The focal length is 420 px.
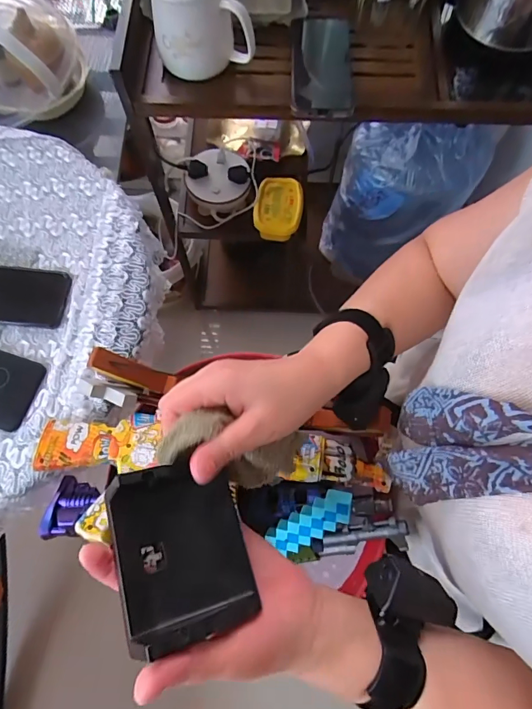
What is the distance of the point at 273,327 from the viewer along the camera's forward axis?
1232mm

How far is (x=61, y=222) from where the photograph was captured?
580mm

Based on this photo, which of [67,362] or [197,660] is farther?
[67,362]

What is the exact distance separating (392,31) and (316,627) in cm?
70.6

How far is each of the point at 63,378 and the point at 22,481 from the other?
0.12 meters

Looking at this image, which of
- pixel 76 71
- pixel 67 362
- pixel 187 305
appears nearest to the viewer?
pixel 67 362

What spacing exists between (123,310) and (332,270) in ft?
2.46

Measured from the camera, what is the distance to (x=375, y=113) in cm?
54.8

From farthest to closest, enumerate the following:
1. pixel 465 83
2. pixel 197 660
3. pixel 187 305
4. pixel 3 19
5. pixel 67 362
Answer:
pixel 187 305 → pixel 3 19 → pixel 465 83 → pixel 67 362 → pixel 197 660

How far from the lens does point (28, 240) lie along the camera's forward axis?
0.57 m

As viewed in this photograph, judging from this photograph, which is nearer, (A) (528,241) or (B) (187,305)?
(A) (528,241)

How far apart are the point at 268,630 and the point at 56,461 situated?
290 millimetres

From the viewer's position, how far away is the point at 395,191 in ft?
2.75

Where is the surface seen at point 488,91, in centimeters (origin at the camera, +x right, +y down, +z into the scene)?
(30.7, -36.4, 59.2)

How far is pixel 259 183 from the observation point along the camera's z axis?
82.9 cm

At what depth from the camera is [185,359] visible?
1217 millimetres

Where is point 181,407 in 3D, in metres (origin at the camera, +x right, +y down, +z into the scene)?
(-0.061, 0.039, 0.295)

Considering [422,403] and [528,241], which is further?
[422,403]

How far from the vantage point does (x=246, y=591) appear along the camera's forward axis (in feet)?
0.86

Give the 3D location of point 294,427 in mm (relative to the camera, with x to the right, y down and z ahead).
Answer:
(19, 54, 302)

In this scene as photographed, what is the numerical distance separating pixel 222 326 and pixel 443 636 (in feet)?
3.23

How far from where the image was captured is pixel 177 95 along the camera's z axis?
0.54m

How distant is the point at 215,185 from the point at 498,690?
31.48 inches
